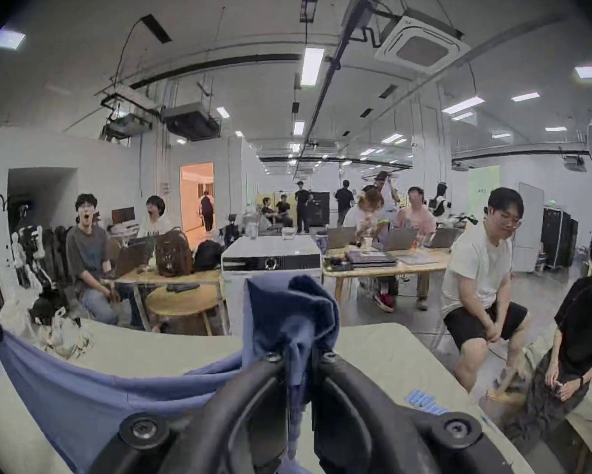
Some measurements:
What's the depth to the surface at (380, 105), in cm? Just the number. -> 657.9
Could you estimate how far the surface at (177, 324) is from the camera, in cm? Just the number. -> 164.5
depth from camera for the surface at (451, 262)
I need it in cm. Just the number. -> 95.2
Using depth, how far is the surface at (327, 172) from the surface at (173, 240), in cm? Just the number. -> 714.3
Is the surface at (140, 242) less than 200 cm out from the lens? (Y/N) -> Y
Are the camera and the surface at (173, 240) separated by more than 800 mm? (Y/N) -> Y
